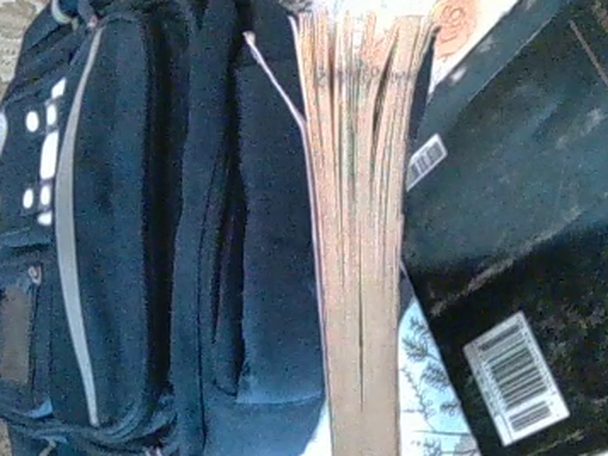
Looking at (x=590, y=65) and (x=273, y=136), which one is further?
(x=273, y=136)

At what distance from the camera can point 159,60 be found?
0.34 meters

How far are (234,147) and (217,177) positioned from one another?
16 millimetres

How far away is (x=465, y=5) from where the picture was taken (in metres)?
0.27

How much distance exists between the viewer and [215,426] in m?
0.30

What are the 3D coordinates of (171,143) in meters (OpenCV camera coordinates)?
(-0.064, -0.041, 0.337)

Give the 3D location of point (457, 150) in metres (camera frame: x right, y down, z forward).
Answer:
(0.057, -0.029, 0.247)

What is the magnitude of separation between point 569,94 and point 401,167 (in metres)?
0.15

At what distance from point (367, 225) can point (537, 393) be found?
0.504 feet

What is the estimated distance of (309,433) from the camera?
1.043 feet

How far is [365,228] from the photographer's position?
8.9 centimetres

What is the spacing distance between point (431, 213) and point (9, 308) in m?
0.42

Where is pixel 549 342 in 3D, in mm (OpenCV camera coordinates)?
(81, 38, 212)

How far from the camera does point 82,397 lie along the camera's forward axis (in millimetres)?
388

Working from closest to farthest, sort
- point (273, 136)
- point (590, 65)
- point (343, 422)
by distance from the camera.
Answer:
1. point (343, 422)
2. point (590, 65)
3. point (273, 136)

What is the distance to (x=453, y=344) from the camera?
0.799 feet

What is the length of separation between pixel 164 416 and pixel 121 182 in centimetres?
12.1

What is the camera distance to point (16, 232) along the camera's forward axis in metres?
0.55

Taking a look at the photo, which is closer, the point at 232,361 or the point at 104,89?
the point at 232,361

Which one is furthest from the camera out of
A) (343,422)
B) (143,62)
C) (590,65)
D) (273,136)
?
(143,62)

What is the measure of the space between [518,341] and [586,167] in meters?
0.06

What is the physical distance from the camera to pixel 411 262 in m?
0.26
